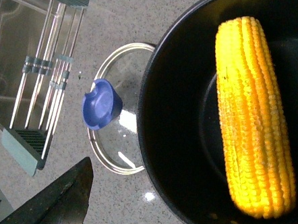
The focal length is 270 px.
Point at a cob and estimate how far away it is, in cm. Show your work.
Position in the image: (255, 117)
Opposite edges: (238, 17), (266, 219)
Span in pixels = √((266 - 238)² + (219 - 17)²) = 204 px
Real span ≈ 14.9 cm
Distance from the camera = focal length × real span / span in pixels = 270 × 14.9 / 204 = 19.7 cm
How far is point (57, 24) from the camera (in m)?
0.54
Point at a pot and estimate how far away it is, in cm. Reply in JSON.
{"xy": [177, 141], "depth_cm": 25.0}
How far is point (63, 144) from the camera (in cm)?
45.1
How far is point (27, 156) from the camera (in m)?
0.52
